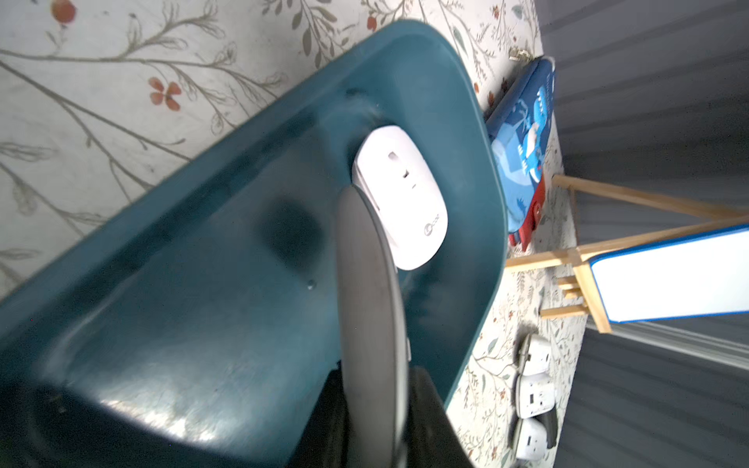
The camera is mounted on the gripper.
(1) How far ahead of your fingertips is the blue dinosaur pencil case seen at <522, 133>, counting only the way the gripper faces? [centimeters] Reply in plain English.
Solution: Moving straight along its axis, the tool tip reaches the level of the blue dinosaur pencil case seen at <522, 133> after 22.4 cm.
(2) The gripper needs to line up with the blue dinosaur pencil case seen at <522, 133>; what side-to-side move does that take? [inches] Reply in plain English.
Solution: The horizontal offset in the image from the tool tip to the blue dinosaur pencil case seen at <522, 133> is 6.1 in right.
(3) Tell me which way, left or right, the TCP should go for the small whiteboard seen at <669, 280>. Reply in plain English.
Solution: Compared with the jaws, the small whiteboard seen at <669, 280> is off to the right.
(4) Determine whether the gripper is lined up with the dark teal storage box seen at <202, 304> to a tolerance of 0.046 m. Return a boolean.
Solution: false
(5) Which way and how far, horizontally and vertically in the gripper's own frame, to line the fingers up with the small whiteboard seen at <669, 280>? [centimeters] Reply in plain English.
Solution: The sideways and vertical offset from the gripper's axis to the small whiteboard seen at <669, 280> is 34.1 cm right and 9.3 cm down.
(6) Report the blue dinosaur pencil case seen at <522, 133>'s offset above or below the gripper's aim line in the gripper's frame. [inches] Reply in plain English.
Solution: The up/down offset of the blue dinosaur pencil case seen at <522, 133> from the tool axis, in the tool frame, is 2.0 in up.
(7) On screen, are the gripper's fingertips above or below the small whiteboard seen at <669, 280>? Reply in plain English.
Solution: In the picture, the gripper's fingertips are below the small whiteboard seen at <669, 280>.
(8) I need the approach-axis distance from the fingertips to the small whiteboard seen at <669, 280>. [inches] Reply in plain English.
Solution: Moving straight along its axis, the tool tip reaches the level of the small whiteboard seen at <669, 280> after 7.3 in.
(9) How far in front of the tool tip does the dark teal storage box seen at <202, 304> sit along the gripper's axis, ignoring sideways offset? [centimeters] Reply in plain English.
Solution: The forward distance from the fingertips along the tool axis to the dark teal storage box seen at <202, 304> is 3.2 cm.
